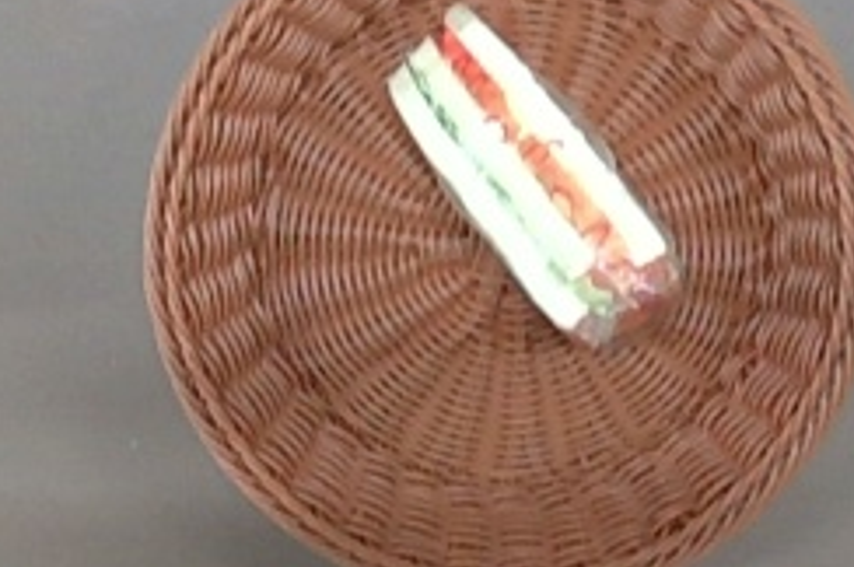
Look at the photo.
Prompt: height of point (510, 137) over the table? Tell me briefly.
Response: Its height is 8.8 centimeters.

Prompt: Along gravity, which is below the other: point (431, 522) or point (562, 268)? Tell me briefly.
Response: It's point (431, 522).

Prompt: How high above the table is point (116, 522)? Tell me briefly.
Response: Its height is 0.0 centimeters.

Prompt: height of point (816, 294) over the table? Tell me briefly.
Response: It's 4.3 centimeters up.

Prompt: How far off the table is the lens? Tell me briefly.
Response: It's 59.4 centimeters up.

